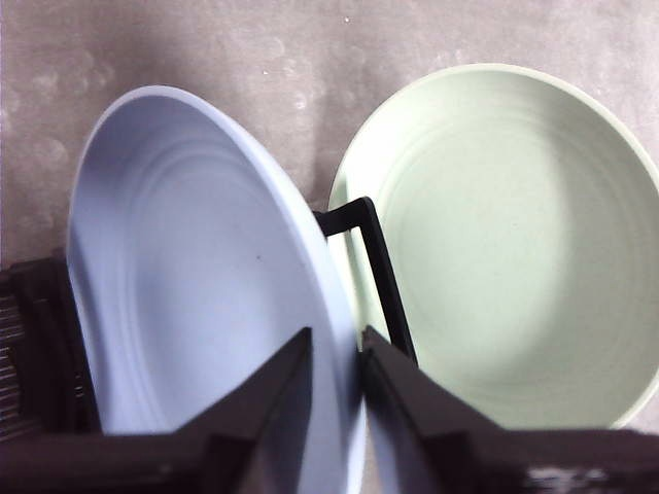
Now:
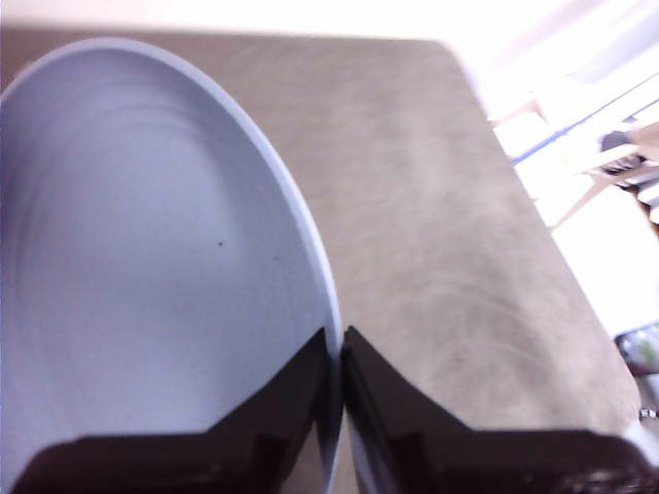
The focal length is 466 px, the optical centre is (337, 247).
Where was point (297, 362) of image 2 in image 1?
on the gripper
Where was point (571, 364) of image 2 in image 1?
out of view
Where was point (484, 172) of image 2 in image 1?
out of view
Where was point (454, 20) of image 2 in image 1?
out of view
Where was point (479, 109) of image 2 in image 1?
out of view
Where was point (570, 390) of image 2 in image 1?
out of view
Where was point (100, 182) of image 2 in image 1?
out of view
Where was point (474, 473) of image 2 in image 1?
on the gripper
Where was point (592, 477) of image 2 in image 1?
on the gripper
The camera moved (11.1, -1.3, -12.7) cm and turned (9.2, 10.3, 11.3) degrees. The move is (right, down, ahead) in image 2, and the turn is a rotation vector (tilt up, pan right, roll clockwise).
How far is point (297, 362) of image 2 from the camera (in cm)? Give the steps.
Match in image 1: it moves with the camera, so can't triangulate
Depth ≈ 10.6 cm
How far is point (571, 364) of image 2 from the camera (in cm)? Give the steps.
Match in image 1: out of view, so can't triangulate
Depth ≈ 76.7 cm
